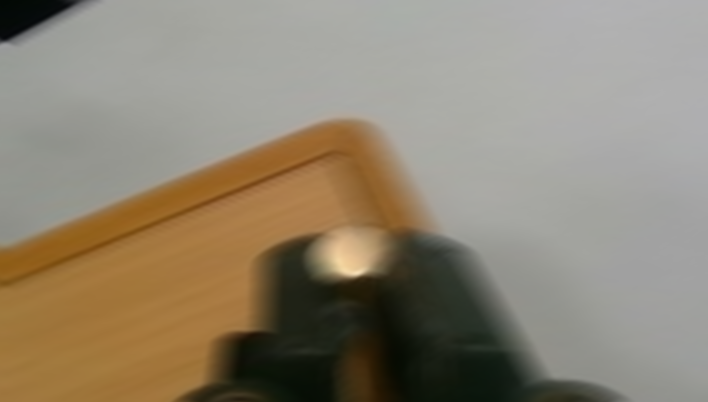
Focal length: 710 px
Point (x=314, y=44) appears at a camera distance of 28 centimeters.
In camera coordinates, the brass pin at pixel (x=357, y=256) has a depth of 9 centimeters.
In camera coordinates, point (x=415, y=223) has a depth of 11 centimeters.
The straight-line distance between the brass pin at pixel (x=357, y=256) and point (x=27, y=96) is 25 centimeters.
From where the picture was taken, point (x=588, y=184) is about 20 centimeters away.
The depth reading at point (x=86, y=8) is 35 centimeters.
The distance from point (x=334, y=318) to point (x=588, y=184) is 13 centimeters.
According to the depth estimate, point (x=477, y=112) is 23 centimeters from the camera.
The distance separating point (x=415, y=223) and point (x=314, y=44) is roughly 18 centimeters.
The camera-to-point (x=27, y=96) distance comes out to 29 centimeters.
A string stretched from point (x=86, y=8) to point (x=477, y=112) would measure 22 centimeters.
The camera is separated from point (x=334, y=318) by 8 centimeters.
